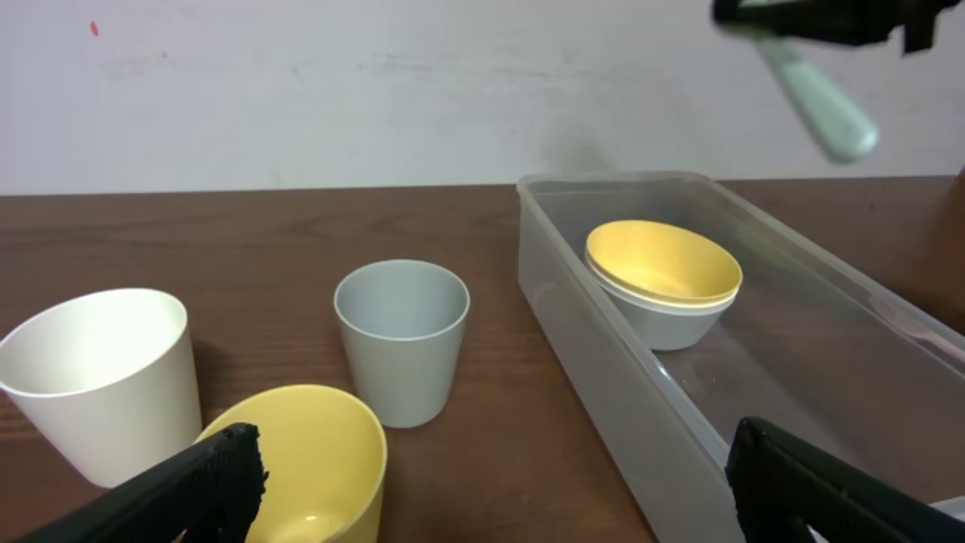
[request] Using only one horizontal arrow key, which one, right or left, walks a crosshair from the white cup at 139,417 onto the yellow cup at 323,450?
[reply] Right.
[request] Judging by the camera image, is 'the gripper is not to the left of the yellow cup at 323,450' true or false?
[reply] True.
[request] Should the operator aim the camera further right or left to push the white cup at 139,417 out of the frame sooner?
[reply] Right.
